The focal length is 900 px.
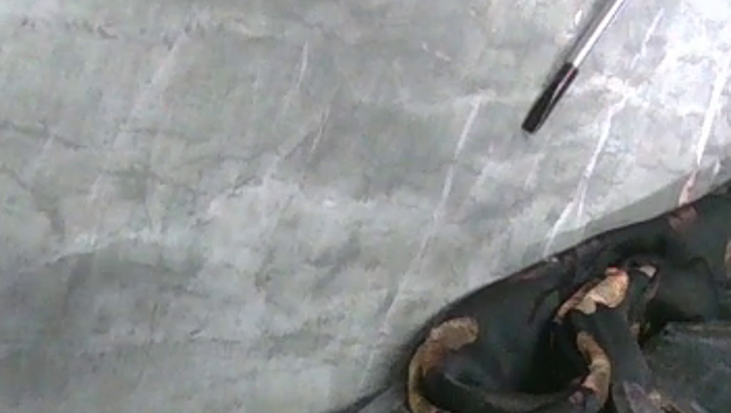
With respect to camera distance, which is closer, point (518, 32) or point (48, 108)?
point (48, 108)

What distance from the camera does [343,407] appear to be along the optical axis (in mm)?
143

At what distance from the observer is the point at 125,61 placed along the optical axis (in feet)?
0.37

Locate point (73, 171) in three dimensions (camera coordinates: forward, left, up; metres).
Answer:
(0.113, 0.033, 0.004)

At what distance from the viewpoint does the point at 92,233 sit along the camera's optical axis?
4.54 inches

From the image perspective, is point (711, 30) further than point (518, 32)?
Yes

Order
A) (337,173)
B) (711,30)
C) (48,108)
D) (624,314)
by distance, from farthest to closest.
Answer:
(711,30)
(624,314)
(337,173)
(48,108)

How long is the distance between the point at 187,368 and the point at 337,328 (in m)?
0.02

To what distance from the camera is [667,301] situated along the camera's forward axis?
0.16 meters

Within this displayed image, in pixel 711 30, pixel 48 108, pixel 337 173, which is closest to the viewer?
pixel 48 108

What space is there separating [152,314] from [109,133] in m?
0.02

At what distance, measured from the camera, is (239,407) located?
0.433 ft

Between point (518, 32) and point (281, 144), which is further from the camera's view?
point (518, 32)

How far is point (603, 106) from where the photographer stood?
0.16m

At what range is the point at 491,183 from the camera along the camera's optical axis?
152 mm

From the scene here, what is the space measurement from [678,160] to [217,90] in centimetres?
10.3

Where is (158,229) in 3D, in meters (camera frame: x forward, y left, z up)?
(0.120, 0.025, -0.003)

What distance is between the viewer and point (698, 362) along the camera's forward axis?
6.12 inches

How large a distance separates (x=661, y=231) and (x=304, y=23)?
86 mm

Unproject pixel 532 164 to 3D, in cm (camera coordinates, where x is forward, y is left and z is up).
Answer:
(15.6, -2.9, 0.7)

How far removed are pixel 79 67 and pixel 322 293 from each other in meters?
0.05

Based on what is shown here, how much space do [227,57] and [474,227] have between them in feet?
0.17

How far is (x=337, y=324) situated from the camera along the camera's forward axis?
0.14m
